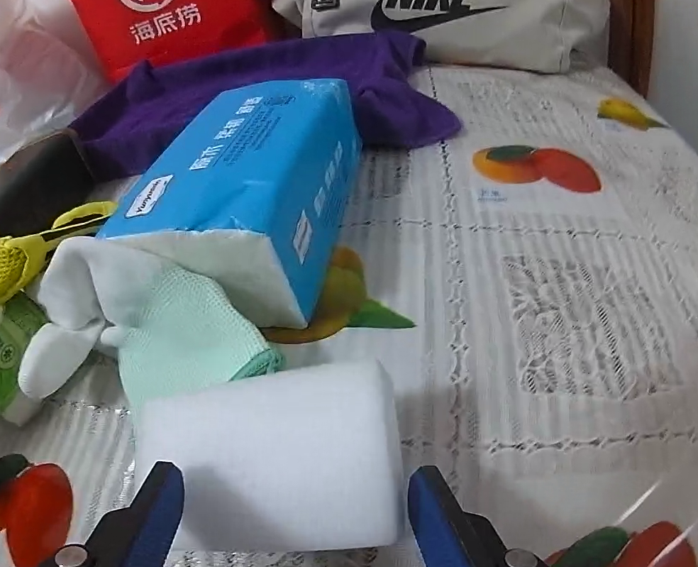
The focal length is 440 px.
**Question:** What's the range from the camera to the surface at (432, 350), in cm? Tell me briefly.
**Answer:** The depth of the surface at (432, 350) is 16.9 cm.

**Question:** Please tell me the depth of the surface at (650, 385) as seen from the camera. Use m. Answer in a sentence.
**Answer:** The surface at (650, 385) lies at roughly 0.143 m from the camera.

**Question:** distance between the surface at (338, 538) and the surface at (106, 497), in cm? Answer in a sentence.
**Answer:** The actual distance between the surface at (338, 538) and the surface at (106, 497) is close to 10.3 cm.

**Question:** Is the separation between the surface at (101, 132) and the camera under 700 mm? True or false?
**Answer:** True.

